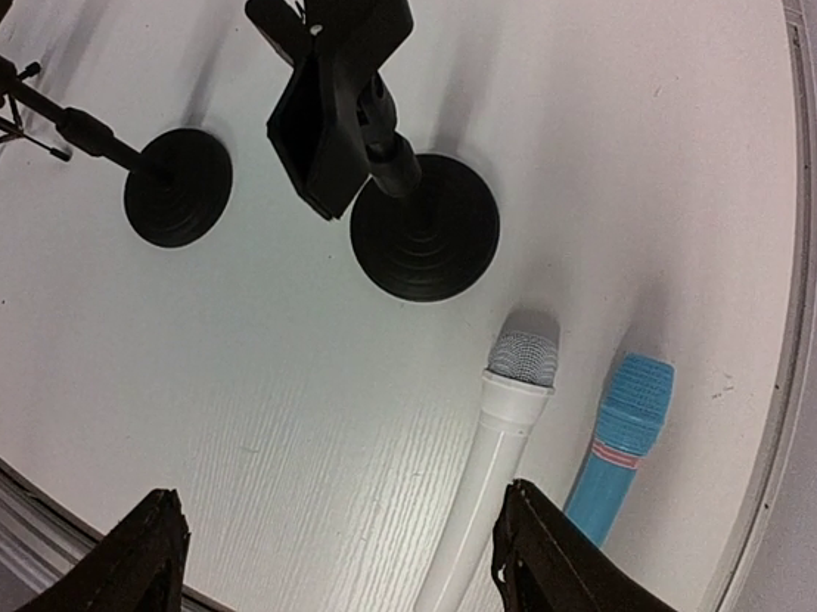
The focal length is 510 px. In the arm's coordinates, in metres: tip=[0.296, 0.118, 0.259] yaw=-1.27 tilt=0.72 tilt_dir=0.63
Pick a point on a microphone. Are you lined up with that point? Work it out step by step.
Microphone: at (521, 369)
Where the gripper would land, going straight down: (442, 409)
Error right in the picture: about 0.054 m
Error up in the picture: about 0.026 m
Picture right, in the arm's axes = (cos(yaw), sin(yaw)) = (cos(-1.27), sin(-1.27)) = (0.296, -0.955)
Picture up, in the arm's axes = (-sin(yaw), cos(yaw)) = (0.955, 0.296)
Move = error right * picture right + error up * picture up = 0.054 * (0.296, -0.955) + 0.026 * (0.955, 0.296) = (0.041, -0.044) m
Goal = tip + move = (0.296, 0.118) + (0.041, -0.044) = (0.337, 0.074) m
Length of the move = sqrt(0.041^2 + (-0.044)^2) = 0.060 m
Lined up (within 0.02 m)? 0.060 >= 0.02, so no
